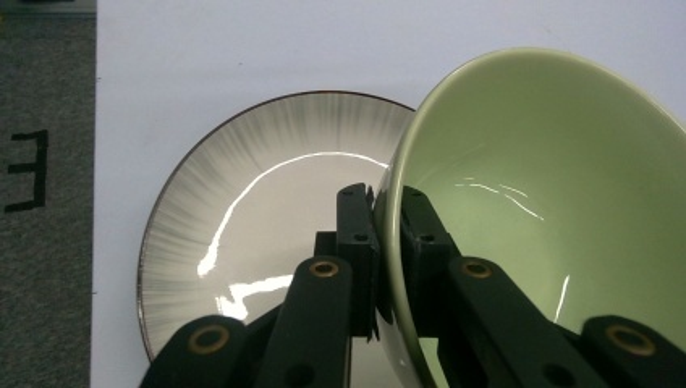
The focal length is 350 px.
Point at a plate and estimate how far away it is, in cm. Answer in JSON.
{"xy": [246, 204], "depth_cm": 18.0}
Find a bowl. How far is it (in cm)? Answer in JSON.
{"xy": [541, 149], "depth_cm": 12.1}
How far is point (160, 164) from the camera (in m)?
0.187
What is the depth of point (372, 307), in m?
0.075
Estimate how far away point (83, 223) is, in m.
0.762
